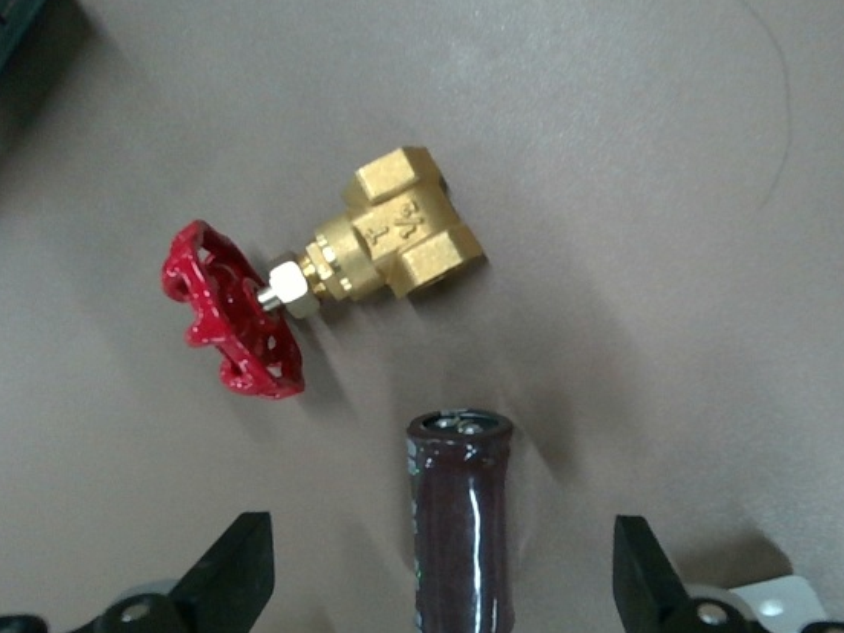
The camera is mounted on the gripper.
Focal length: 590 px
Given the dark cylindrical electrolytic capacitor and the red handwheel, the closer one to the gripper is the dark cylindrical electrolytic capacitor.
